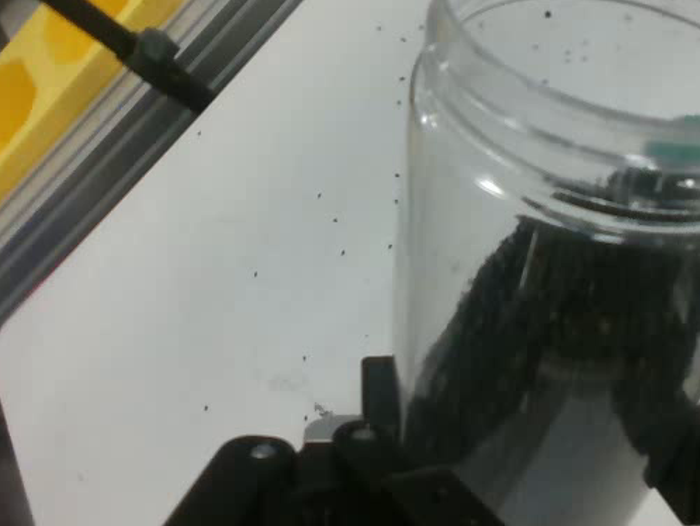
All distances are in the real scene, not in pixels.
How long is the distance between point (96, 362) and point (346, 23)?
0.967 ft

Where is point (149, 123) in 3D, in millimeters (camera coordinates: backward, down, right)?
(-791, -130, -185)

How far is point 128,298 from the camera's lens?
613 mm

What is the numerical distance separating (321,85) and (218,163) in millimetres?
95

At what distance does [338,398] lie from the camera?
47.7cm

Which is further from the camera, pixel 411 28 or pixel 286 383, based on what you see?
pixel 411 28

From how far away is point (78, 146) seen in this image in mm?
797

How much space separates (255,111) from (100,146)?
24.0 centimetres

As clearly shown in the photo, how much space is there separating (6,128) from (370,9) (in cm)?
50.9

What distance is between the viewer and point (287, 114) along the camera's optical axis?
0.586 meters

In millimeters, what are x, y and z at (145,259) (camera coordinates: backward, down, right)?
(-617, -3, -147)

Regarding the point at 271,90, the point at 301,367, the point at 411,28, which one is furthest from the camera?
the point at 271,90

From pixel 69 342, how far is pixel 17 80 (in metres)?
0.371

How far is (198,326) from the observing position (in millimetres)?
562

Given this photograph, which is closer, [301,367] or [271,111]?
[301,367]

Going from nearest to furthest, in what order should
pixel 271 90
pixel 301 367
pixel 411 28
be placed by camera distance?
pixel 301 367
pixel 411 28
pixel 271 90

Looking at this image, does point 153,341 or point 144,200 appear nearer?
point 153,341

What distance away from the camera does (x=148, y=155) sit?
31.85 inches

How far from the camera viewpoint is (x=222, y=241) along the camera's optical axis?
57.8cm

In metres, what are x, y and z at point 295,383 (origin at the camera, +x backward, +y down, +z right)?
(-0.498, 0.070, -0.032)

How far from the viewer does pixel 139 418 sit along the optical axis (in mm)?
561

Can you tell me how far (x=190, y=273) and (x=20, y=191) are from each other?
320 millimetres

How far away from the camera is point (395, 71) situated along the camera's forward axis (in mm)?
543
